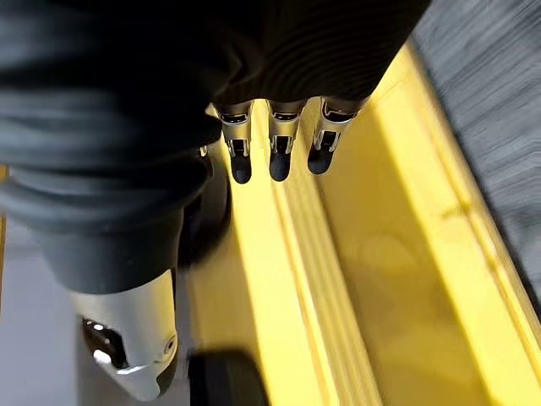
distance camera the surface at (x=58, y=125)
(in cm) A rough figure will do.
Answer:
5
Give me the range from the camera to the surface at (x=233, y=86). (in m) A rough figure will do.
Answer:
0.08
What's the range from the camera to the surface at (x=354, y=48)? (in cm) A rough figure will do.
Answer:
7
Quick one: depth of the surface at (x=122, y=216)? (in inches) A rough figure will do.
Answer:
2
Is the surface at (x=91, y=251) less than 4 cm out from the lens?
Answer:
no
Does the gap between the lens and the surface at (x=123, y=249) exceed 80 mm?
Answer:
no
